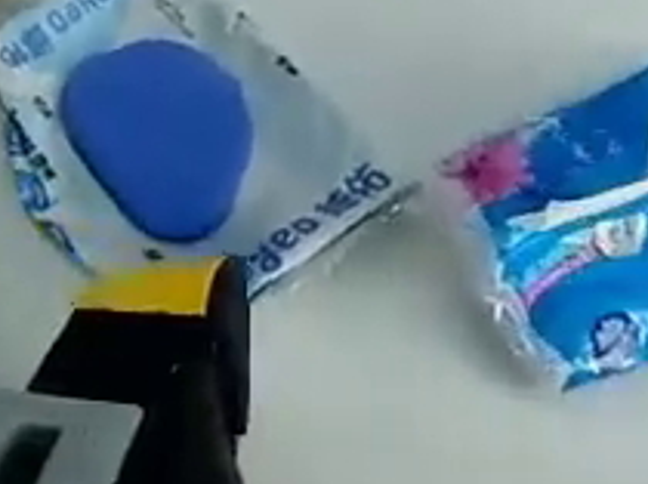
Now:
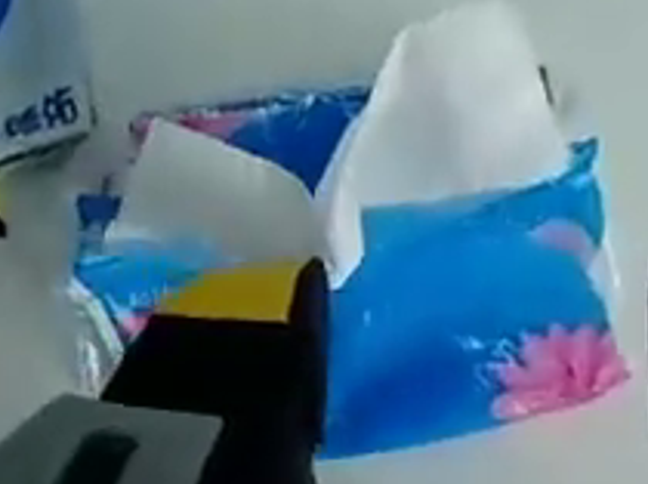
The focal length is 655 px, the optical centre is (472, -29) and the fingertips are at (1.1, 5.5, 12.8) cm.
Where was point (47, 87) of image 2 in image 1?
[343, 172]
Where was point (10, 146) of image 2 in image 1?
[344, 220]
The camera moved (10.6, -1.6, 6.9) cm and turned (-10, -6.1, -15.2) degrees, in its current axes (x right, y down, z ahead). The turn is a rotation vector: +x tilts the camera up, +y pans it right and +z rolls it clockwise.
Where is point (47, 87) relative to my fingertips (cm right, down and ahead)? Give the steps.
In image 1: (343, 172)
Lens distortion: too large to triangulate
Estimated depth ≈ 18.7 cm
Right of the camera ≈ -14.5 cm
Down from the camera ≈ 4.0 cm
Offset = (right, down, depth) − fingertips = (-14.5, 4.0, 18.7) − (1.1, 5.5, 12.8) = (-15.6, -1.5, 5.9) cm
Between the fingers? no
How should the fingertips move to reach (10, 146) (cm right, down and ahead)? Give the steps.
In image 1: (344, 220)
Lens distortion: too large to triangulate
Estimated depth ≈ 17.1 cm
Right of the camera ≈ -15.3 cm
Down from the camera ≈ 5.8 cm
Offset = (right, down, depth) − fingertips = (-15.3, 5.8, 17.1) − (1.1, 5.5, 12.8) = (-16.4, 0.3, 4.3) cm
Between the fingers? no
